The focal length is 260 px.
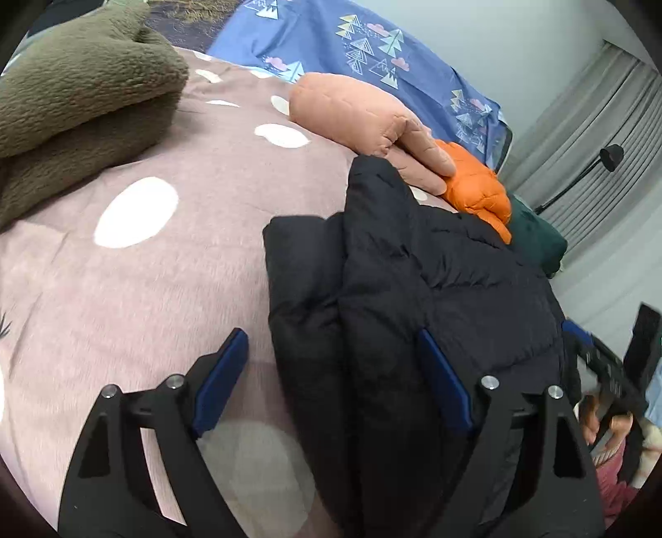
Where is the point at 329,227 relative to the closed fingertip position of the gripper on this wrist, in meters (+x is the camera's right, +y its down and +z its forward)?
(-0.001, -0.054, 0.008)

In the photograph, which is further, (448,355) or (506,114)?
(506,114)

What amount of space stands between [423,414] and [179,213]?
179mm

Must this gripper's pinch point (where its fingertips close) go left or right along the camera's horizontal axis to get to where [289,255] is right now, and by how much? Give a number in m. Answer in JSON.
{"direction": "left", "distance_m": 0.020}

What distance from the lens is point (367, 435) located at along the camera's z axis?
8.4cm

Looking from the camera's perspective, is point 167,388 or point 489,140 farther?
point 489,140

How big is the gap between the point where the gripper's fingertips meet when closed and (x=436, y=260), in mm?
84

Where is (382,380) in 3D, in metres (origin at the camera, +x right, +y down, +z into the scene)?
(0.020, 0.046, 0.092)

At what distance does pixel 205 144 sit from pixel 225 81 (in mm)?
366

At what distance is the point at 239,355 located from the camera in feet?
0.332

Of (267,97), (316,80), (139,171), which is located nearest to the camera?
(139,171)

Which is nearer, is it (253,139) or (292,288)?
(292,288)

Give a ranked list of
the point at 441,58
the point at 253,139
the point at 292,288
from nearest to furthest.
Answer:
the point at 292,288 < the point at 253,139 < the point at 441,58

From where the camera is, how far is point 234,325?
0.120 meters

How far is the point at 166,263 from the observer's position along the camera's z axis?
12.2 centimetres

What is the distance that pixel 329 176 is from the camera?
10.30 inches

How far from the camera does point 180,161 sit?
0.177 meters

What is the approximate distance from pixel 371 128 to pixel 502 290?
0.764ft

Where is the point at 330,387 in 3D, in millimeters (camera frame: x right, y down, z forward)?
(-1, 51, 95)

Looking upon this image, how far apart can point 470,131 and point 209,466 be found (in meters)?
1.396

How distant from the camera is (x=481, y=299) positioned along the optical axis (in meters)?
0.164

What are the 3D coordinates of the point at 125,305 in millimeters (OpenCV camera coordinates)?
(-106, 22, 98)

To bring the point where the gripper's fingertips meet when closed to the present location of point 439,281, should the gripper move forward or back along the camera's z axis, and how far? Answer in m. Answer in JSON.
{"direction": "forward", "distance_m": 0.023}

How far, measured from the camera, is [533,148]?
1172mm

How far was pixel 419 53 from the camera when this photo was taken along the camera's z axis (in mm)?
769

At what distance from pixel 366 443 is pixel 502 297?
0.531 feet

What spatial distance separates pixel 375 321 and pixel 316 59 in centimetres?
99.1
